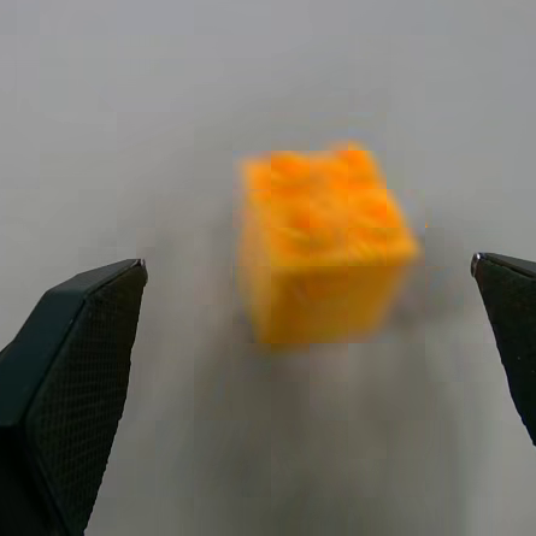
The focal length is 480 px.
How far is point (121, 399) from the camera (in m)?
0.08
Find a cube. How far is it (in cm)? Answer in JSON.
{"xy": [325, 240], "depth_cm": 10.6}
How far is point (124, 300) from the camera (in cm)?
8.8
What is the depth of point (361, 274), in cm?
10.8
